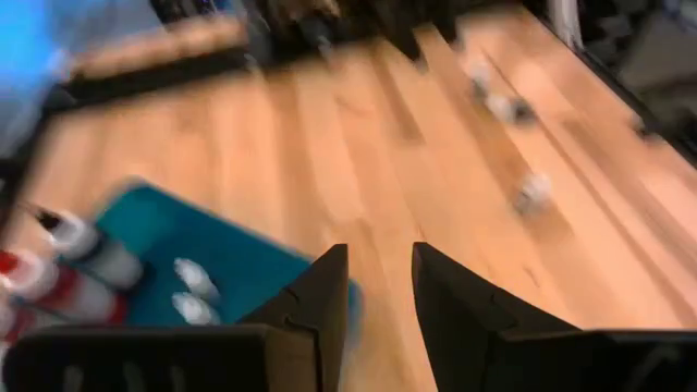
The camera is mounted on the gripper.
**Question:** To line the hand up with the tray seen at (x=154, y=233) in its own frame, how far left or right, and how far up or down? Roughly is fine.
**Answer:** left by 0.22 m; down by 0.10 m

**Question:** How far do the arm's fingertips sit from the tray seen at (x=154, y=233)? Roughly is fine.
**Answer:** 0.33 m

